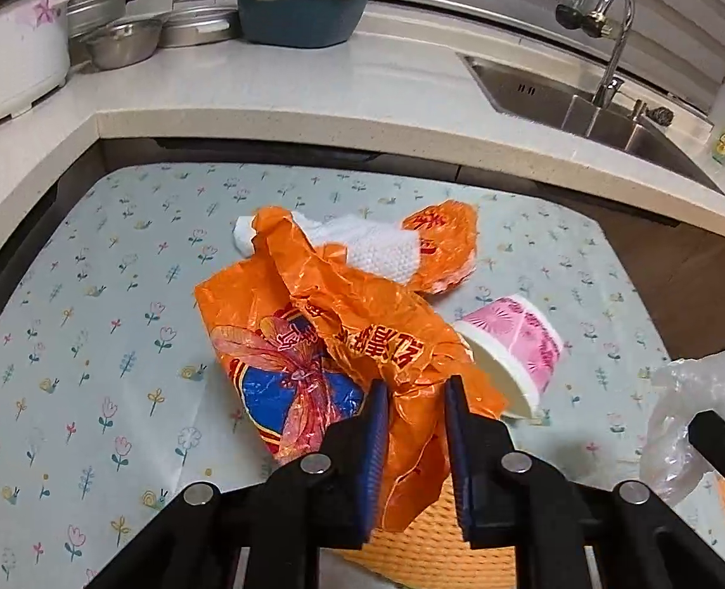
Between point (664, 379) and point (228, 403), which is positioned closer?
point (664, 379)

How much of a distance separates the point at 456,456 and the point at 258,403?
0.088 metres

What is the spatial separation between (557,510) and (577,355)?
283 millimetres

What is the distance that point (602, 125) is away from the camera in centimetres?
78.9

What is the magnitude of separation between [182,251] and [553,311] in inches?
13.82

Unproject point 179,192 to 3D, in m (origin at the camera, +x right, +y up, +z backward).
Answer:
(-0.212, 0.113, -0.402)

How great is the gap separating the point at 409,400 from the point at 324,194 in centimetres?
34.0

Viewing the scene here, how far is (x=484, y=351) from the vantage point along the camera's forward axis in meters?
0.241

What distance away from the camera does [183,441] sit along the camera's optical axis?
223 millimetres

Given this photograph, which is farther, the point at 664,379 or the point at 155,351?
the point at 155,351

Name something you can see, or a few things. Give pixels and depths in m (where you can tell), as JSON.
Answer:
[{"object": "pink paper cup", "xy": [514, 345], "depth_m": 0.252}, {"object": "rice cooker", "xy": [9, 54]}, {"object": "white counter", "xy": [286, 98], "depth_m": 0.433}, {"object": "crumpled orange plastic bag", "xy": [345, 333], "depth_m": 0.134}, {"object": "flowered table", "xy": [96, 383], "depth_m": 0.239}, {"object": "blue basin", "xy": [300, 16], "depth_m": 0.560}]

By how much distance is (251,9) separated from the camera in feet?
1.841

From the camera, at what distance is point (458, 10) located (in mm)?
764

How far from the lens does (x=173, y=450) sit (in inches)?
8.55

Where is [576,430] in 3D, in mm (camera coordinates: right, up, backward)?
(157, -104, -248)

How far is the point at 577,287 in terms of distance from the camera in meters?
0.359

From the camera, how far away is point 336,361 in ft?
0.448

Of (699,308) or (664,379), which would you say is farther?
(699,308)
